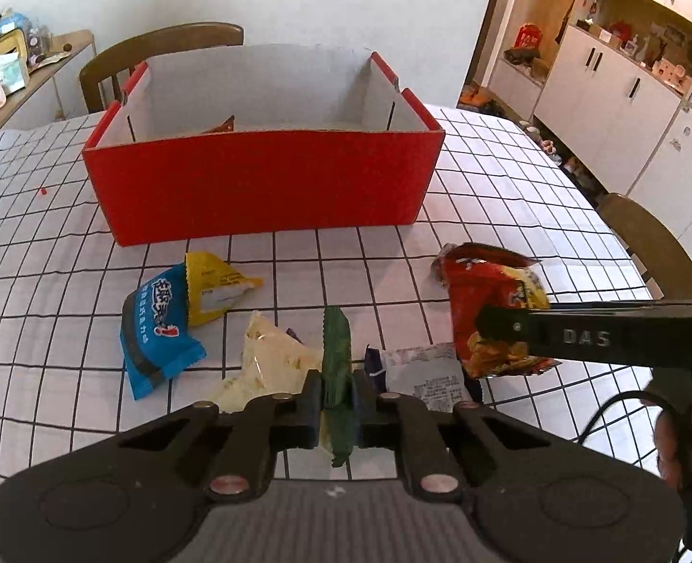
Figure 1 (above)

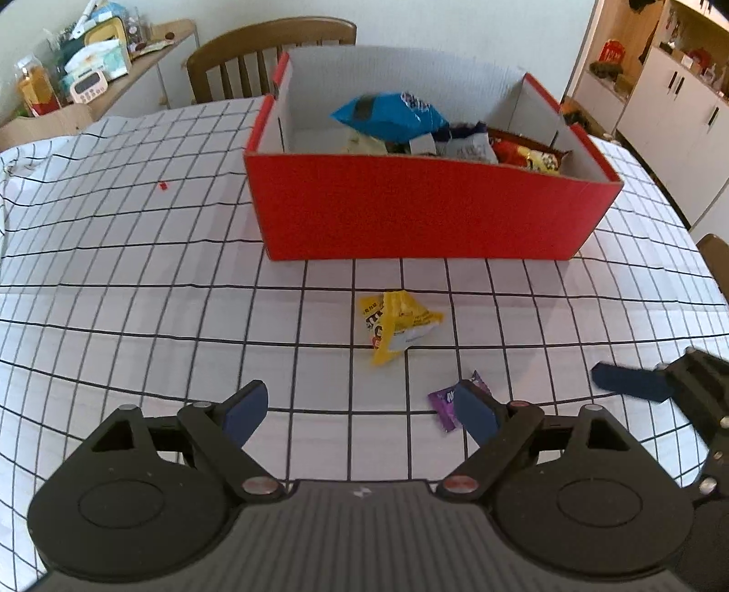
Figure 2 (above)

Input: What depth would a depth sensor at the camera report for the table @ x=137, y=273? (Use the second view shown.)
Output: 25.9 cm
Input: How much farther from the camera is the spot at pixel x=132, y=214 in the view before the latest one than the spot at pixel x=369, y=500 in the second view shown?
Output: 19.6 cm
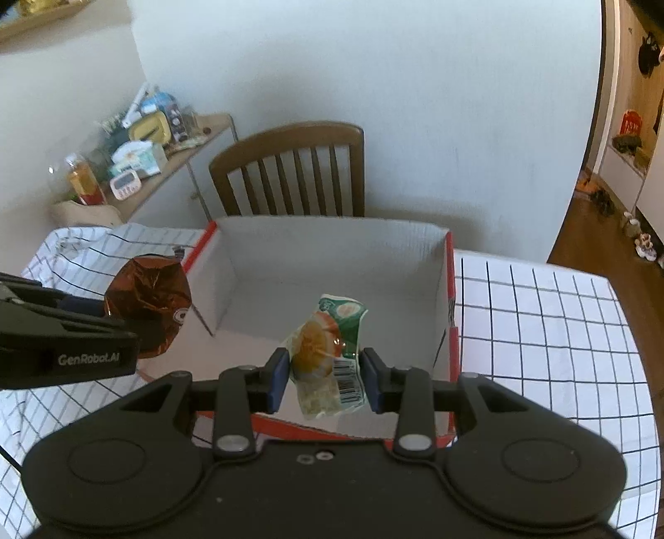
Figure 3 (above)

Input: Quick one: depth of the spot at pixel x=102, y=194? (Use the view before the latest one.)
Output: 31.4 cm
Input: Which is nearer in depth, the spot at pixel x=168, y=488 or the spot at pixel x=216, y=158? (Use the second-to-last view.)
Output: The spot at pixel x=168, y=488
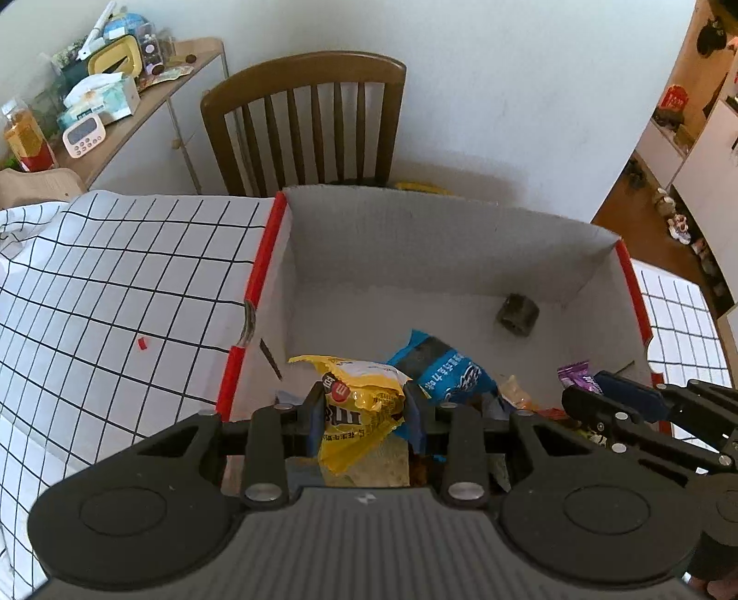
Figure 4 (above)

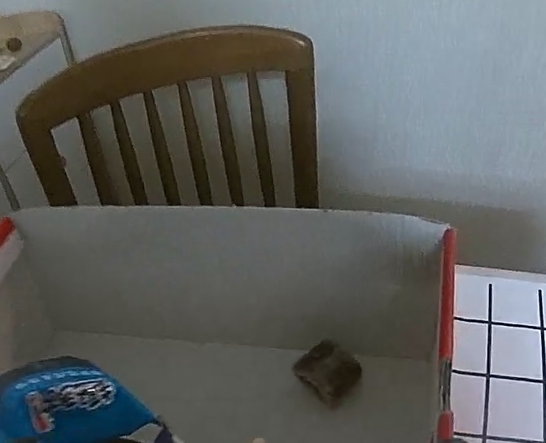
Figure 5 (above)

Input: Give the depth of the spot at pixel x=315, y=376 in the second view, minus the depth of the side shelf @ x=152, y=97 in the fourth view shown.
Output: -28.3 cm
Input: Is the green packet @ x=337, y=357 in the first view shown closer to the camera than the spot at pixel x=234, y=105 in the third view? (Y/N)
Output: Y
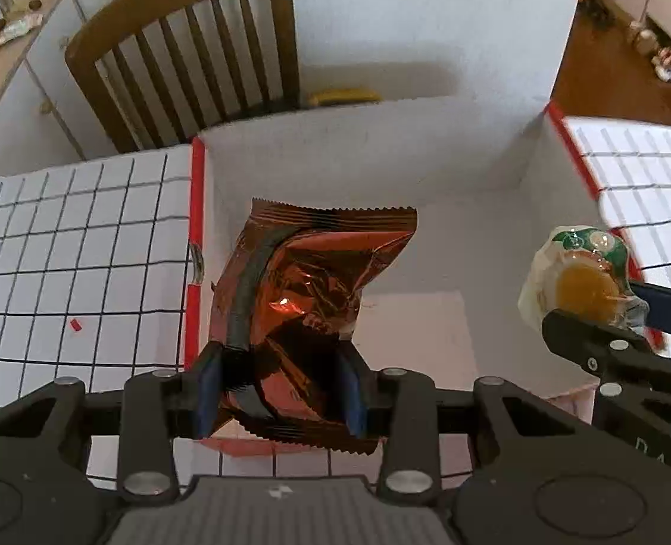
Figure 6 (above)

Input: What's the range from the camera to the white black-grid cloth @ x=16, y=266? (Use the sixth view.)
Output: 36.9 cm
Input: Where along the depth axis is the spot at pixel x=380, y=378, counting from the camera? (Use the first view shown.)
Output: 22.9 cm
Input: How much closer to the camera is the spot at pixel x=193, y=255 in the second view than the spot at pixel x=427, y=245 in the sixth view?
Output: 10.0 cm
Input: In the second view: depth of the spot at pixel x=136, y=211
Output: 29.8 cm
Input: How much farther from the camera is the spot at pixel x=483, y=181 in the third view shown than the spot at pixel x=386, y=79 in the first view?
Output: 61.5 cm
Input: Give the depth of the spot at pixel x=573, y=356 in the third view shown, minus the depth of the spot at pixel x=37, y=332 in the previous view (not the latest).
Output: -11.8 cm
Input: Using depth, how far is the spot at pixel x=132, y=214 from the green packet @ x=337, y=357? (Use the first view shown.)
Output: 22.5 cm
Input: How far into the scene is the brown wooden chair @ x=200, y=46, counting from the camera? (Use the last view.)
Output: 77.0 cm
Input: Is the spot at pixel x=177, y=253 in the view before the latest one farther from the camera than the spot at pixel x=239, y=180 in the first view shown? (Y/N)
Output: Y
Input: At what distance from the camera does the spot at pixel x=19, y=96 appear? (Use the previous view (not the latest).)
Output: 95.0 cm
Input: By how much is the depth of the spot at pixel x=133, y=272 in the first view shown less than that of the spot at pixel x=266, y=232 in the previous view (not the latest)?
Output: 7.9 cm
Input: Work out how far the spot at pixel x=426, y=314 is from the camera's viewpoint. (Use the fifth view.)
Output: 34.9 cm
